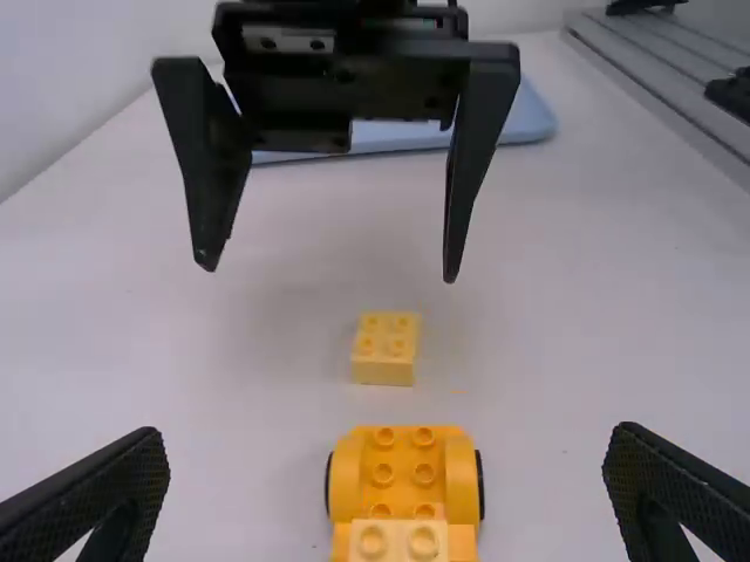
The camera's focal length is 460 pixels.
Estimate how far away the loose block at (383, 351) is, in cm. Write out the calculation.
True size: about 4.0 cm
Edges: (382, 384), (386, 311)
Size in the image = sqrt((386 - 382)^2 + (384 - 311)^2) = 73 px
Depth = focal length * true size / size in the image = 460 * 4.0 / 73 = 25.2 cm
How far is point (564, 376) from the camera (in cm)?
23.5
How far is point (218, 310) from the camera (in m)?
0.296
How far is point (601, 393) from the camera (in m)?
0.225
